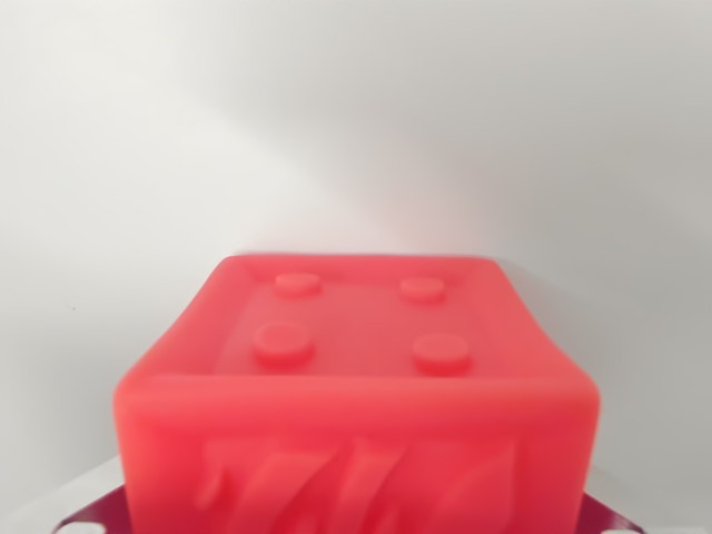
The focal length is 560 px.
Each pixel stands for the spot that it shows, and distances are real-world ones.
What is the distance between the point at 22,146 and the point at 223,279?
5.0 cm

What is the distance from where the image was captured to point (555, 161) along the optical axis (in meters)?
0.11

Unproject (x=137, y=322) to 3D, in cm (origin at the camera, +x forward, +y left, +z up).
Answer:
(11.9, 4.8, -1.1)

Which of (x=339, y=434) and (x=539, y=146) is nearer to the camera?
(x=339, y=434)

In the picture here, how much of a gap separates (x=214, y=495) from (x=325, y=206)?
59 mm

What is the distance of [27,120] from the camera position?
0.11m

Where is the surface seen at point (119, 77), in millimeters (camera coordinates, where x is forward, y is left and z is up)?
(105, 46, 35)

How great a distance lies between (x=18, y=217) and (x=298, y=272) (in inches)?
2.31

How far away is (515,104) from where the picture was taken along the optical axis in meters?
0.11

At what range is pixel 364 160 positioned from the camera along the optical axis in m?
0.11

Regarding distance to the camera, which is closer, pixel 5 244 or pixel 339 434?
pixel 339 434

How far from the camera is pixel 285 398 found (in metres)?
0.07

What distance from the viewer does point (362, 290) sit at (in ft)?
0.32

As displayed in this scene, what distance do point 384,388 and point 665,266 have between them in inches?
3.02

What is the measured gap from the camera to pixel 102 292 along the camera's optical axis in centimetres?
11.7

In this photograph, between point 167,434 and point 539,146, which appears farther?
point 539,146

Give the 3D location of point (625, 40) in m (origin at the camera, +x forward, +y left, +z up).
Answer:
(0.102, -0.047, 0.041)

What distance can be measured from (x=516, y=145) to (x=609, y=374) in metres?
0.05

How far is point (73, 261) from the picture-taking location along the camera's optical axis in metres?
0.12

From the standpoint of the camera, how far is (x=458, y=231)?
4.43 inches

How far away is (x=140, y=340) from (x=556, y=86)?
0.10m
